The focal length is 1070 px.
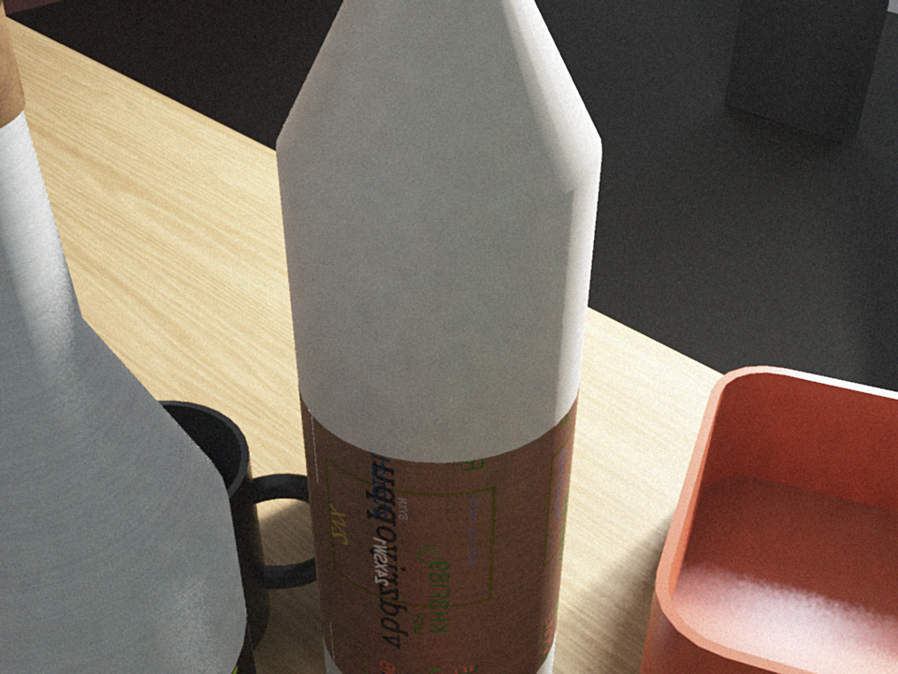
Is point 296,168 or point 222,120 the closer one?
point 296,168

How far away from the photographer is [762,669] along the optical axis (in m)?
0.351

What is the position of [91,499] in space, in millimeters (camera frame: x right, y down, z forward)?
(-68, 31, 204)

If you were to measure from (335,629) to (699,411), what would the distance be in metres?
0.266

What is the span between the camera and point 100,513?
8.08 inches

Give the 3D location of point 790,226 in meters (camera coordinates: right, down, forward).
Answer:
(0.709, -0.230, 2.214)

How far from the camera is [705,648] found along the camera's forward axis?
357 millimetres

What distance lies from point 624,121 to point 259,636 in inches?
92.60

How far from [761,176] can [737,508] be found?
2030 mm

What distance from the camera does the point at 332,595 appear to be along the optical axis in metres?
0.358

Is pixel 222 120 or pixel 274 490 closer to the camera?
pixel 274 490

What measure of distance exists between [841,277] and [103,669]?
6.642ft

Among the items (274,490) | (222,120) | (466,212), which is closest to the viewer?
(466,212)

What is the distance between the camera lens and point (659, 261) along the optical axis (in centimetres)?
209.7

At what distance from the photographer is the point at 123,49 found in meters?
3.024

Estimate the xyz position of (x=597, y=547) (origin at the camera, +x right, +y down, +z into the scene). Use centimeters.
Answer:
(6.7, 9.5, 48.3)

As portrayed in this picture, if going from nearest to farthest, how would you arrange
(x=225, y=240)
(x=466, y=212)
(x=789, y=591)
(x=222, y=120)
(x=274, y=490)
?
(x=466, y=212) < (x=274, y=490) < (x=789, y=591) < (x=225, y=240) < (x=222, y=120)

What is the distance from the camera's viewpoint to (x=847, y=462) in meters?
0.494

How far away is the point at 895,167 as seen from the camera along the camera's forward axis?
2.439 meters

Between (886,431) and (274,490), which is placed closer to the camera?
(274,490)

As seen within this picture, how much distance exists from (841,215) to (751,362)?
23.78 inches

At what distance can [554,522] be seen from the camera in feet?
1.119

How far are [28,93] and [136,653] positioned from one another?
0.797 meters
